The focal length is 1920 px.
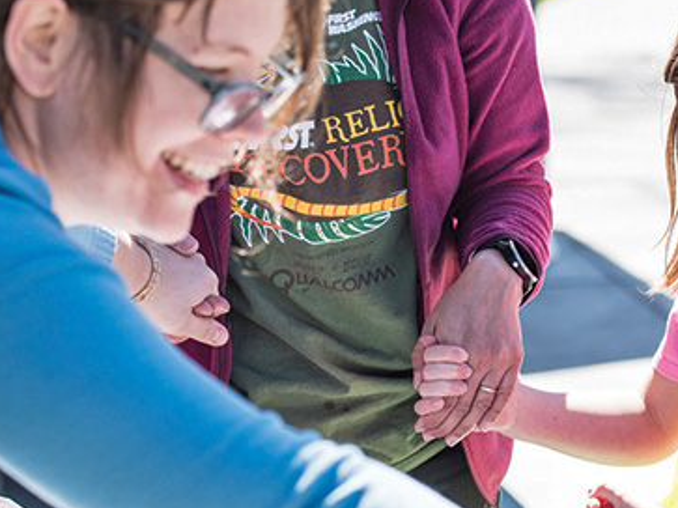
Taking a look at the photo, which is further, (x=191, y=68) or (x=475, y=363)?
(x=475, y=363)

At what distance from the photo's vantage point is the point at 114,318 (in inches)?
50.5

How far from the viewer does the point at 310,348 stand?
2.59 meters

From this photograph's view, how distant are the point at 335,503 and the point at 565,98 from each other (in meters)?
9.87

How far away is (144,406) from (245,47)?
350mm

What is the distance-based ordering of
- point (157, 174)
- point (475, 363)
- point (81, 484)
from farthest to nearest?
point (475, 363), point (157, 174), point (81, 484)

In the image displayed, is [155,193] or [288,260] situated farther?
[288,260]

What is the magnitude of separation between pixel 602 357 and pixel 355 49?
3587mm

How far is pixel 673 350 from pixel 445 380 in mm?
425

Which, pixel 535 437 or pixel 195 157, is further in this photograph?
pixel 535 437

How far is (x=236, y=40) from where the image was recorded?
57.7 inches

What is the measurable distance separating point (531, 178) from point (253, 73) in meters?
1.21

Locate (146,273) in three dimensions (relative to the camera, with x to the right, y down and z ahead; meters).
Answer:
(-0.24, 0.03, 2.43)

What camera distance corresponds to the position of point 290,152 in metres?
2.54

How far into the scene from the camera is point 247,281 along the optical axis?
8.57 ft

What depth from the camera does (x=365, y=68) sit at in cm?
258

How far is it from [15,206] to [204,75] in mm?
201

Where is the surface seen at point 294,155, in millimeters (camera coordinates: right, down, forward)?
(-58, -128, 2544)

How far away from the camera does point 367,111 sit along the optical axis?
8.45 ft

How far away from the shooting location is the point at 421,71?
2.58 m

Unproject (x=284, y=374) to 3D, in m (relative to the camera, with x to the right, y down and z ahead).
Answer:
(-0.07, 0.16, 2.63)

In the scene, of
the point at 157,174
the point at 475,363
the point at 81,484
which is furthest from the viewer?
the point at 475,363

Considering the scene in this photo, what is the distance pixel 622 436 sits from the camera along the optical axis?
8.88 ft
